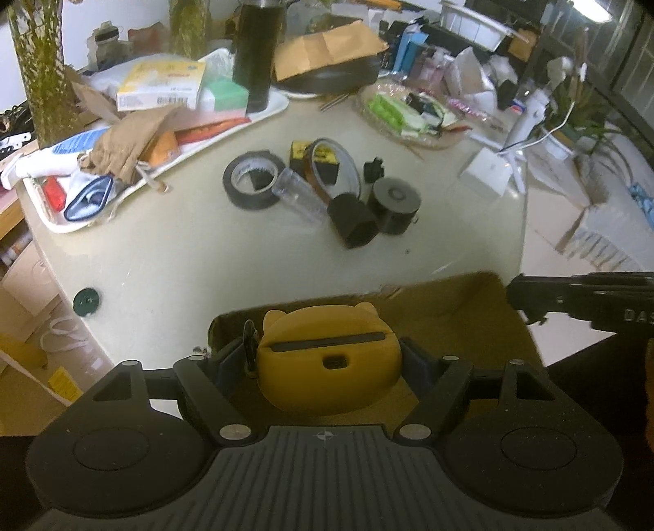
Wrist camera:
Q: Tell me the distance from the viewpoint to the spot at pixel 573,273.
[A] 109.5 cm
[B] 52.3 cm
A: A
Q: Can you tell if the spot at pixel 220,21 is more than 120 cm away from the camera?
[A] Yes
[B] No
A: B
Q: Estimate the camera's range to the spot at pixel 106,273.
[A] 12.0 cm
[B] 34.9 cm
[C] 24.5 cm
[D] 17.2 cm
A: C
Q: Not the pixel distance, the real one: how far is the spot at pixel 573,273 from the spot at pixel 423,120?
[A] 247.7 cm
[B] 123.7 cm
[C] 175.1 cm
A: B
